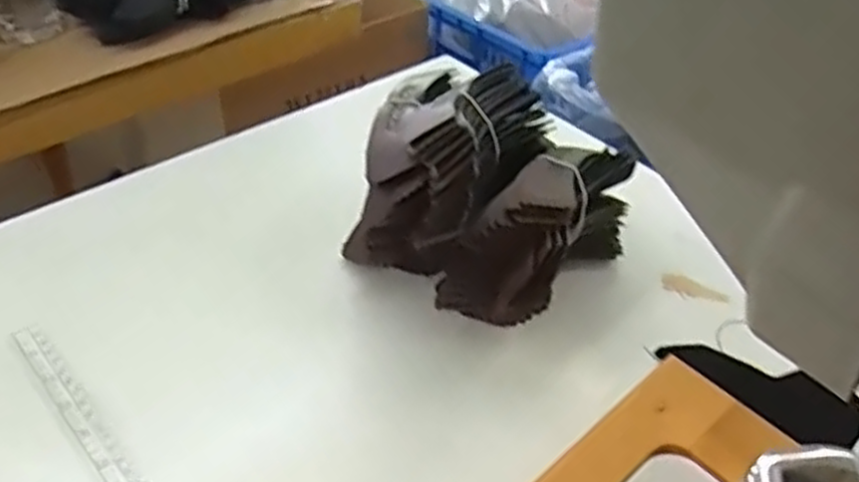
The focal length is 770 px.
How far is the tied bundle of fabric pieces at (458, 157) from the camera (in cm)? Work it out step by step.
Edges: (515, 67), (348, 259)
Physical size: about 17.7 cm
Size in the image = sqrt((515 - 348)^2 + (259 - 67)^2) = 254 px
Distance from the camera = focal length * physical size / size in the image = 770 * 17.7 / 254 = 53.7 cm
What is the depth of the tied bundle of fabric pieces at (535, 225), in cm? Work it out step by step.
Edges: (465, 316), (626, 155)
Physical size: about 15.3 cm
Size in the image = sqrt((626 - 465)^2 + (316 - 155)^2) = 228 px
Distance from the camera = focal length * physical size / size in the image = 770 * 15.3 / 228 = 51.7 cm
